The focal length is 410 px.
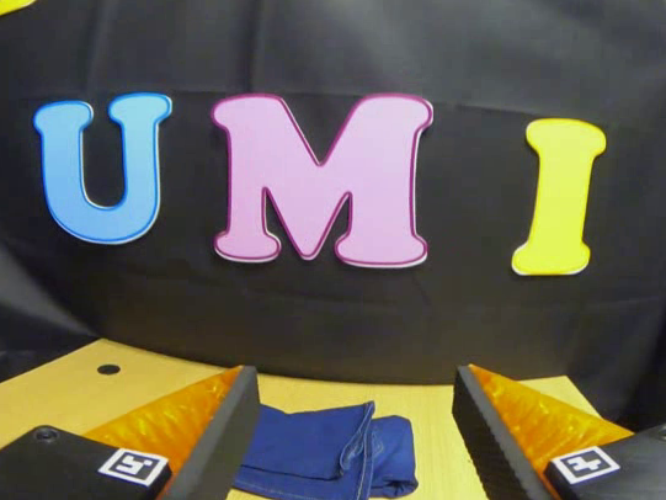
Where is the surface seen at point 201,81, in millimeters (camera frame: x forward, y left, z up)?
(608, 238, 328)

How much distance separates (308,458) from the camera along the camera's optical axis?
20.65 inches

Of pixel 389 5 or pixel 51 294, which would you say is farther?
pixel 51 294

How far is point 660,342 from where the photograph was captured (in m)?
0.646

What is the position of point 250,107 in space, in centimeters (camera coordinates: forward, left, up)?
(61.0, 14.1, 26.7)

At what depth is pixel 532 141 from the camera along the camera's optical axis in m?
0.584

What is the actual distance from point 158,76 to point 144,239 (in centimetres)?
35.2

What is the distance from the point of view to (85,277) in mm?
762

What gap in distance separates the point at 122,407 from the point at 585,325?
940 mm

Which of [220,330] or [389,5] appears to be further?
[220,330]

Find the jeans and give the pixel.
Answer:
(324, 457)

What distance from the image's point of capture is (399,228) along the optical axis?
64.9 cm

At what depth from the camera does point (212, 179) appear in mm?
659

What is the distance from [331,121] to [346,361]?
516mm

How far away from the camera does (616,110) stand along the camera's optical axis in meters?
0.551

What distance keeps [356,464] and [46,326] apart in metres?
0.835

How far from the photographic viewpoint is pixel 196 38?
0.584m

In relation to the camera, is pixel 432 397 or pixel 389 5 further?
pixel 432 397
